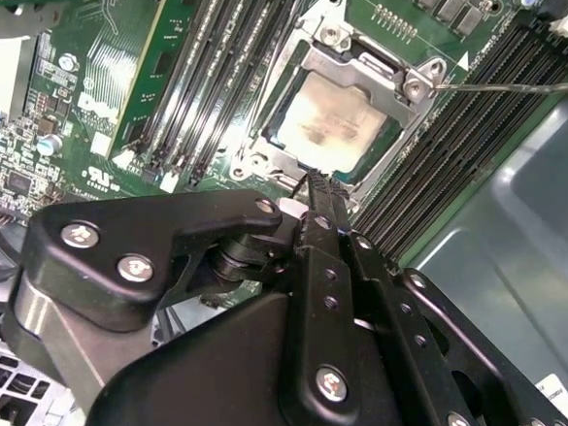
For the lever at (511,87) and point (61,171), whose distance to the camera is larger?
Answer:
My answer is point (61,171).
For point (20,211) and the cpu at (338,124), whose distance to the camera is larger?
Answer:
My answer is point (20,211).
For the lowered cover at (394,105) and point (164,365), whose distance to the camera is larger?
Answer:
My answer is the lowered cover at (394,105).
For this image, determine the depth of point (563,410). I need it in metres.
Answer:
Close to 0.13 m.
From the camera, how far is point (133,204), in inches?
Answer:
Somewhere near 3 in.
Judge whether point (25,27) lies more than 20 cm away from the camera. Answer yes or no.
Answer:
no
